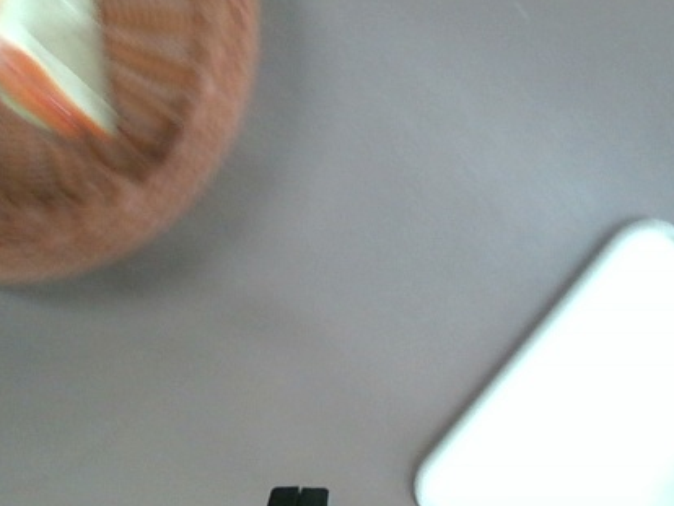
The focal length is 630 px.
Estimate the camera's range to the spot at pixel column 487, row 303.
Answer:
about 0.423 m
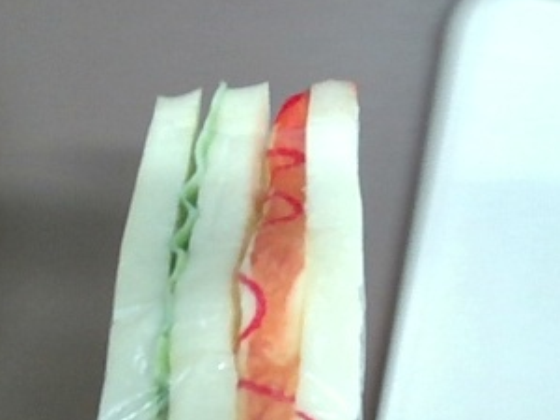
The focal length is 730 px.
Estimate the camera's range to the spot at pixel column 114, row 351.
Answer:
about 0.133 m
